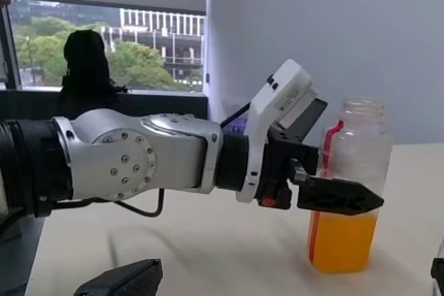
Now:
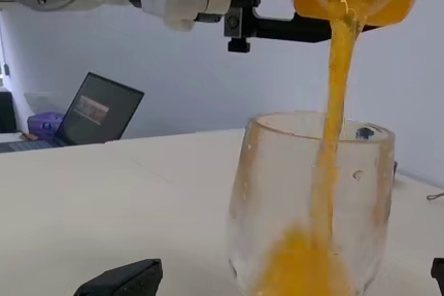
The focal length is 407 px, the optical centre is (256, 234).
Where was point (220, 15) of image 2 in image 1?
moved
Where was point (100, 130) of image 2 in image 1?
hidden
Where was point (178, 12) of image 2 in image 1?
moved
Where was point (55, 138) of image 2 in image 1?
hidden
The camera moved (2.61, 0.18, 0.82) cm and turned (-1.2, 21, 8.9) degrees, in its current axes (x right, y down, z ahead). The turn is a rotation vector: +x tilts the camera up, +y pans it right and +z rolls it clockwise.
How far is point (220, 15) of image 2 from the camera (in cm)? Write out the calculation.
Same point in image 1: it moved, so can't triangulate
Estimated depth ≈ 24.7 cm
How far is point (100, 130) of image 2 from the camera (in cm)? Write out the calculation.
Same point in image 1: hidden, so can't triangulate
Estimated depth ≈ 101.0 cm
